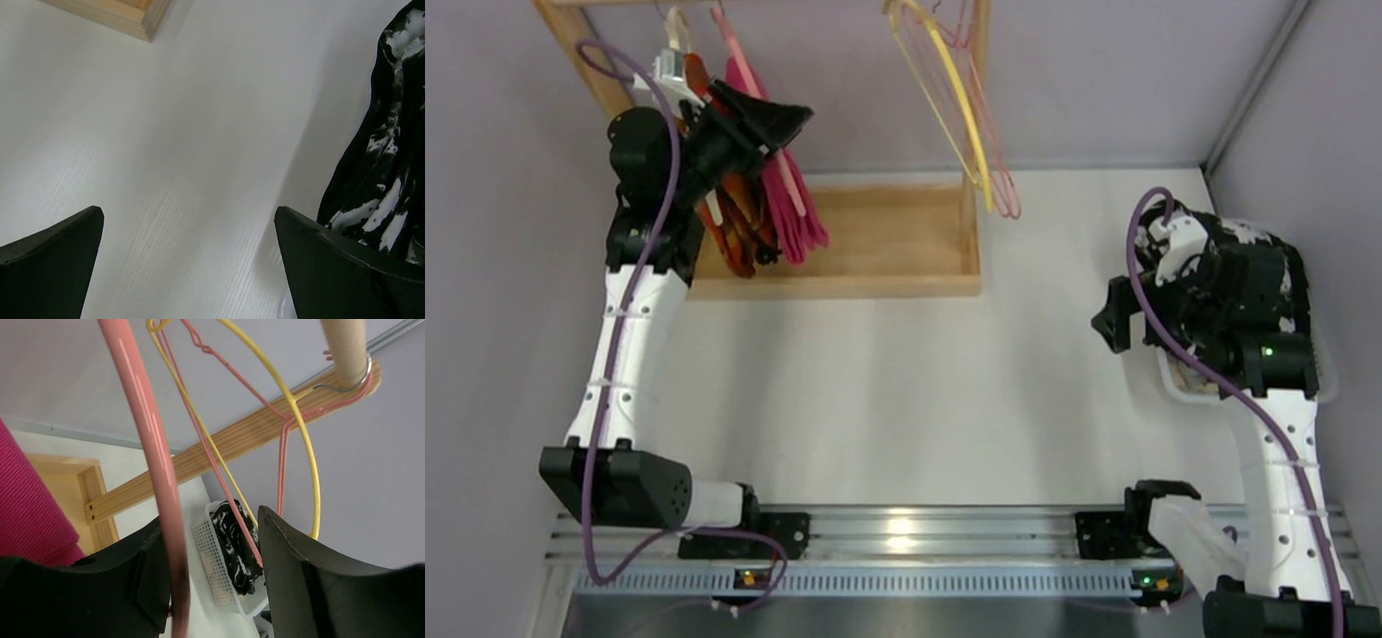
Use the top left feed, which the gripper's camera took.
Operator: Quick one: lateral offset from the jaws to the speckled cloth near (x=390, y=140)? Reply in plain English.
Robot: It's 167 mm right.
Operator: How far in front of the end effector tip, along its axis, is the speckled cloth near (x=390, y=140)? Reply in plain English.
Robot: Approximately 94 mm.
